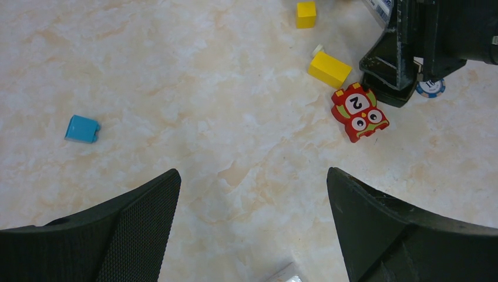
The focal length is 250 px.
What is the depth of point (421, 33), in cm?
24.1
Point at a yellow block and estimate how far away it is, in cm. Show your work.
Position in the image: (327, 70)
Opposite edges: (312, 60), (345, 79)
Size in pixels = sqrt((345 - 312)^2 + (79 - 60)^2) = 38 px
Physical size: about 5.0 cm
Depth = focal length * physical size / size in pixels = 250 * 5.0 / 38 = 32.9 cm
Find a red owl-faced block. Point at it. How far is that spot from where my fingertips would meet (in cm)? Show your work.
Where the fingertips would meet: pixel (253, 174), depth: about 14.9 cm
Red owl-faced block: pixel (357, 113), depth: about 31.6 cm
Ahead = object depth - fingertip depth = 31.6 - 14.9 = 16.7 cm
Right of the fingertips: about 13.0 cm
Down from the fingertips: about -5.4 cm
Distance = sqrt(ahead^2 + right^2 + down^2) = sqrt(16.7^2 + 13.0^2 + (-5.4)^2) = 21.8 cm
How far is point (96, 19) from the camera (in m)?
0.41
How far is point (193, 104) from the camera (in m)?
0.36
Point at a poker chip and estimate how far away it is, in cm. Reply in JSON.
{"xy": [429, 89], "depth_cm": 34.1}
